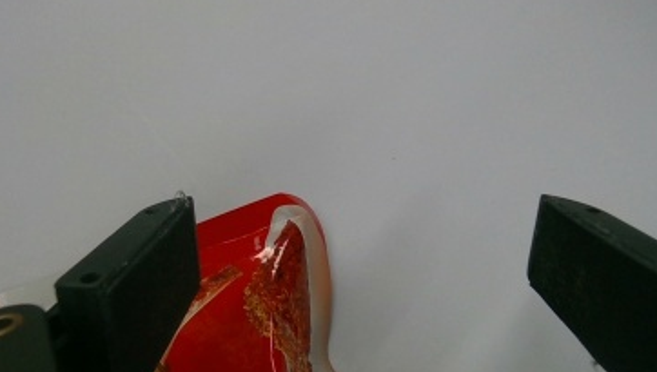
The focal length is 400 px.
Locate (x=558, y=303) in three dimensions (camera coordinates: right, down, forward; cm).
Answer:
(5.1, 2.6, 8.7)

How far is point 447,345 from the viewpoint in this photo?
13.3 centimetres

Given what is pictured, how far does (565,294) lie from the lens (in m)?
0.085

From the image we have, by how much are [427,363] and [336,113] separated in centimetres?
12.0

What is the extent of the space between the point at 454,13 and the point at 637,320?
21.5 cm

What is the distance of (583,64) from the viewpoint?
20.8 cm

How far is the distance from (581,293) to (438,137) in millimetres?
114

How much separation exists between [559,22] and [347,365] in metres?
0.223

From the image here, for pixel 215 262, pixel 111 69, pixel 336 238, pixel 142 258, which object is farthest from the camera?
pixel 111 69

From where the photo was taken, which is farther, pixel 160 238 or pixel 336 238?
pixel 336 238

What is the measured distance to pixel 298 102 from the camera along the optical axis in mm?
203

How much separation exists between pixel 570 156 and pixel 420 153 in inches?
2.57

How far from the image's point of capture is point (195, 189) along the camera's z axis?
0.175m

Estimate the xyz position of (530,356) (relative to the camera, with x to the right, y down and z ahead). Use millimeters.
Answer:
(67, 56, 130)

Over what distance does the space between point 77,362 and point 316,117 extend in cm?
15.3

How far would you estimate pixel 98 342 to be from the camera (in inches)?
2.37

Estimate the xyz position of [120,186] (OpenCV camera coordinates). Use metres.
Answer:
(-0.095, 0.000, 0.178)

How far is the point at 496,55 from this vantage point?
21.5 cm

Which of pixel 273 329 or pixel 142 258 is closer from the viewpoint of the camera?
pixel 142 258

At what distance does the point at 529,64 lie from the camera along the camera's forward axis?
0.210m

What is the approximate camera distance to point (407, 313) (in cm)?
14.0

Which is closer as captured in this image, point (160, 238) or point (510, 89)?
point (160, 238)

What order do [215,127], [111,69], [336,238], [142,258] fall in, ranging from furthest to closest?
[111,69] → [215,127] → [336,238] → [142,258]
